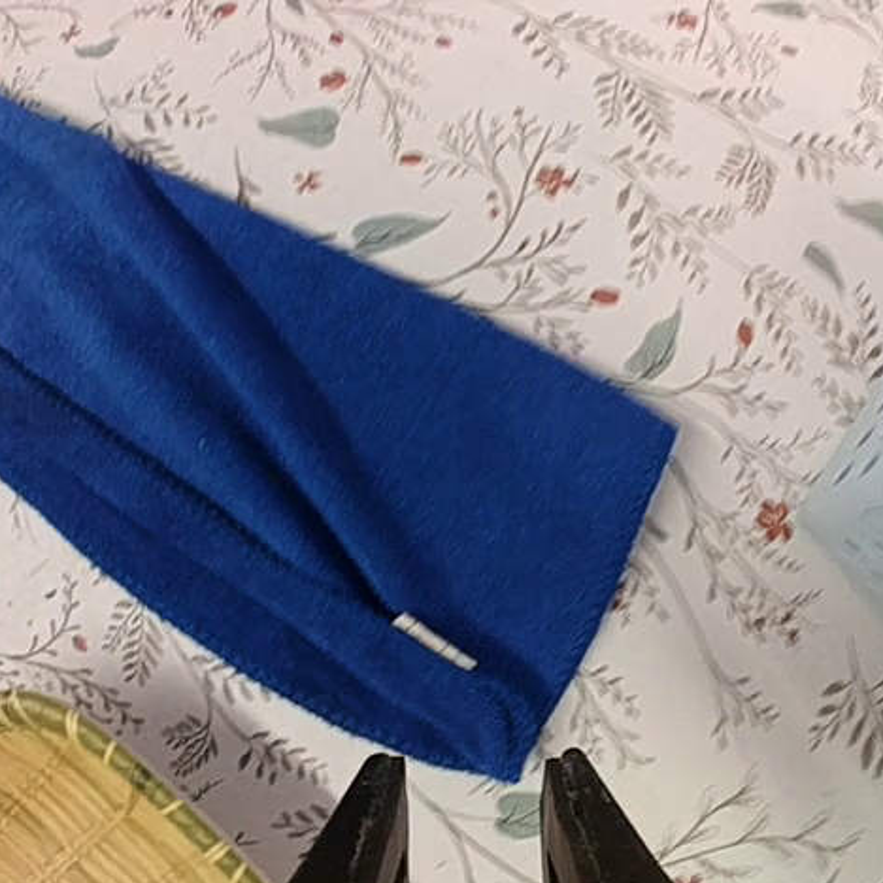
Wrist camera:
1. Describe the small white tag's position with the gripper's fingertips as the reference point: three values x, y, z in millimetres, camera axes x right, y down, z forward.
(-18, -2, 87)
